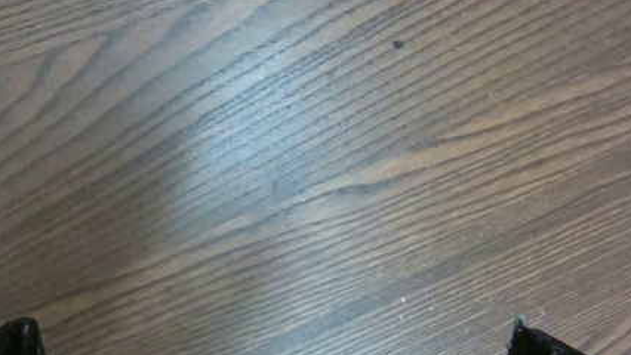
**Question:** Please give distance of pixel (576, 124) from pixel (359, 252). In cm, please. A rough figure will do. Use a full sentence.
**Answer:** As the crow flies, pixel (576, 124) to pixel (359, 252) is 17 centimeters.

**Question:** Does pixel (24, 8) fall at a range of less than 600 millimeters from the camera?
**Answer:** Yes

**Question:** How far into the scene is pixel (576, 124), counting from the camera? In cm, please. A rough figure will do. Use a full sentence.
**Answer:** The estimated depth of pixel (576, 124) from the camera is 33 centimeters.

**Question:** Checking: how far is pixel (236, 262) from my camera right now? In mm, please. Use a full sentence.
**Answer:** Pixel (236, 262) lies at roughly 271 millimeters from the camera.

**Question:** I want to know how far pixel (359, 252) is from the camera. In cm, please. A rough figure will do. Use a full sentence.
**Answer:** The estimated depth of pixel (359, 252) from the camera is 29 centimeters.

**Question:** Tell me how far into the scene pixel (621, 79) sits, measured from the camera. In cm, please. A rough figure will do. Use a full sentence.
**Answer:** Relative to the camera, pixel (621, 79) sits at a depth of 33 centimeters.

